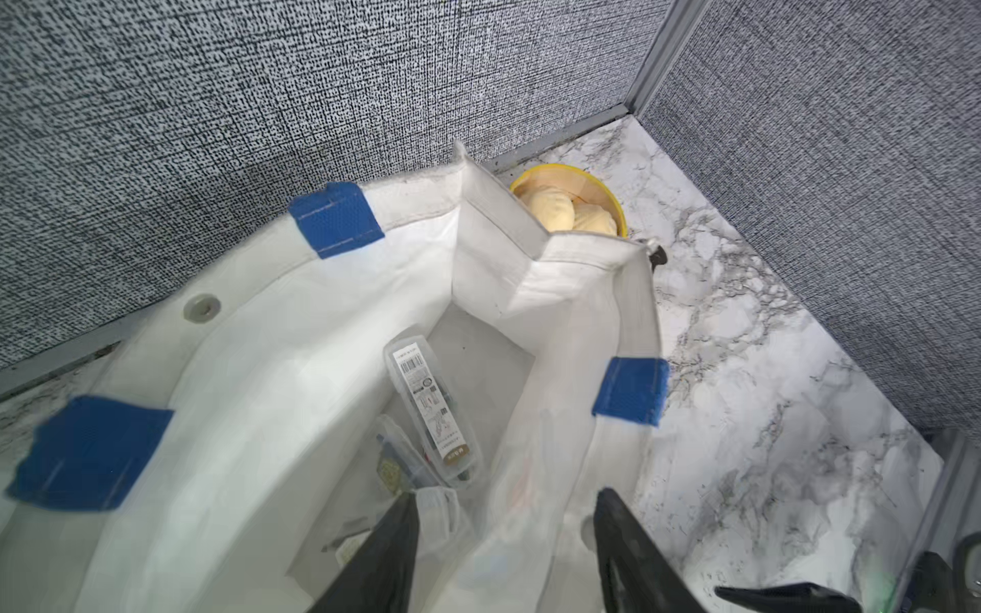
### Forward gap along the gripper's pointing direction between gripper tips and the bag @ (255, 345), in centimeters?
Along the gripper's pointing direction, the bag @ (255, 345) lies ahead of the fingertips by 10.9 centimeters.

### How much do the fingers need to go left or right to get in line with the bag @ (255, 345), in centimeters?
To line the gripper up with the bag @ (255, 345), it needs to move 14.4 centimeters to the left.

